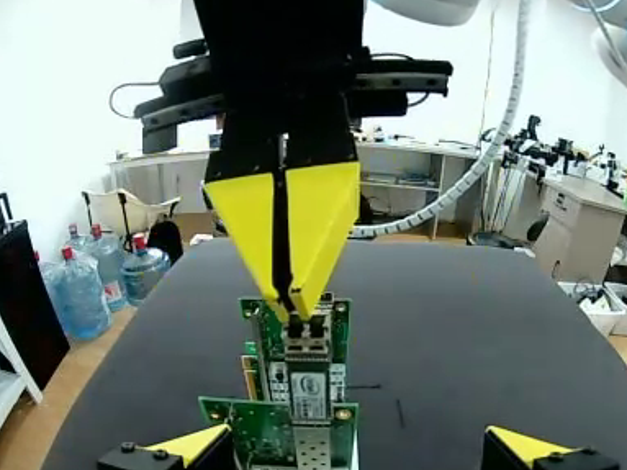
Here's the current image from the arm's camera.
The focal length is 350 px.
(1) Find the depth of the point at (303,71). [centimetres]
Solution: 13.4 cm
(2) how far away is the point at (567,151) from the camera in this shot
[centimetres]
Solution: 162.5 cm
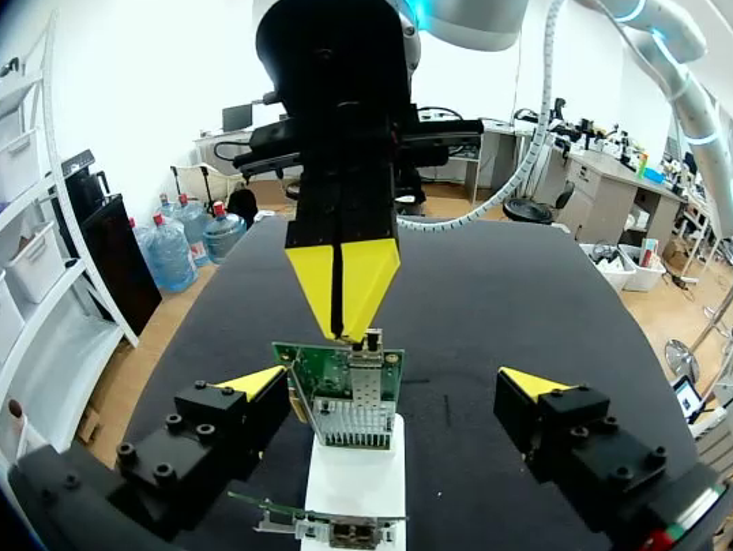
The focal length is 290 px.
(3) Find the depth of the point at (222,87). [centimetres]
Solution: 222.9 cm
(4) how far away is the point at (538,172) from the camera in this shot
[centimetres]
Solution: 192.0 cm
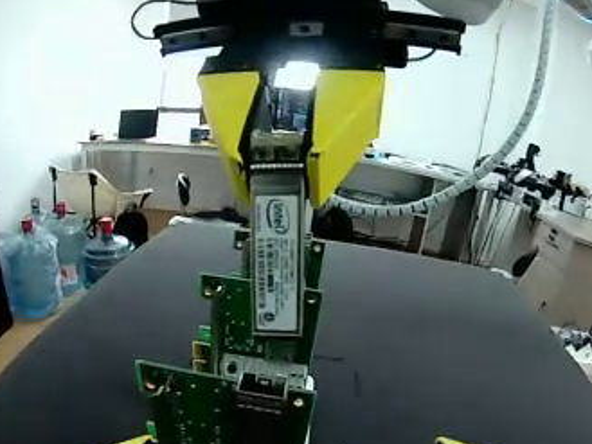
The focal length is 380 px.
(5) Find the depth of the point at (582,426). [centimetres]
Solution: 28.6 cm
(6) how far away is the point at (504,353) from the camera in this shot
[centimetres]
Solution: 41.8 cm
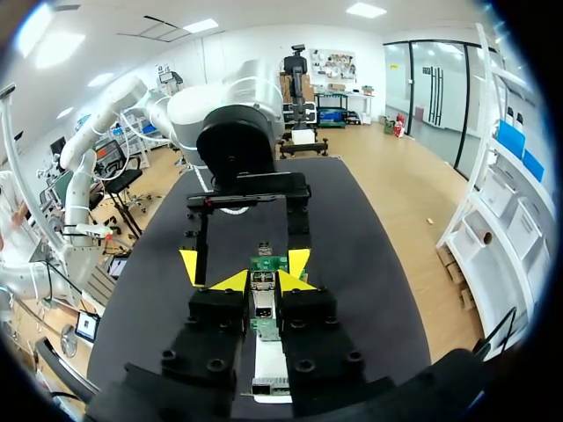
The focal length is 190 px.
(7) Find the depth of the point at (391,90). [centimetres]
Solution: 315.8 cm
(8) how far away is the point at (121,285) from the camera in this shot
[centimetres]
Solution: 32.7 cm
